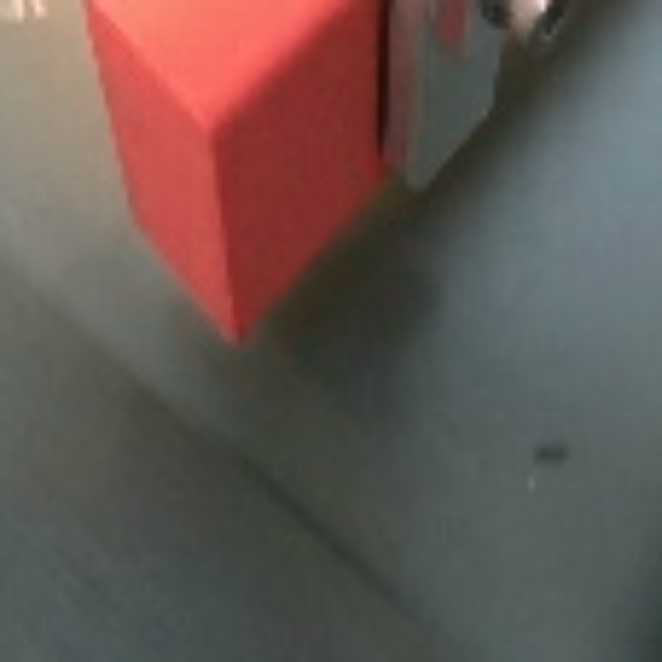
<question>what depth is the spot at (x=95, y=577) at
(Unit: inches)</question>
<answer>4.3in.</answer>
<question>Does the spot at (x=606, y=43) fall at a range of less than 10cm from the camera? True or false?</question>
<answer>False.</answer>
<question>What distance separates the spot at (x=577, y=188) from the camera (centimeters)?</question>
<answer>It's 17.3cm away.</answer>
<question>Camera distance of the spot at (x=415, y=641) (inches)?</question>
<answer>I'd say 5.2in.</answer>
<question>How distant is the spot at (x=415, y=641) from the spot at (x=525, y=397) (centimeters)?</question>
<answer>I'd say 4.1cm.</answer>
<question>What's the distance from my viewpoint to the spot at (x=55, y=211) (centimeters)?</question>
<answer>It's 16.7cm away.</answer>
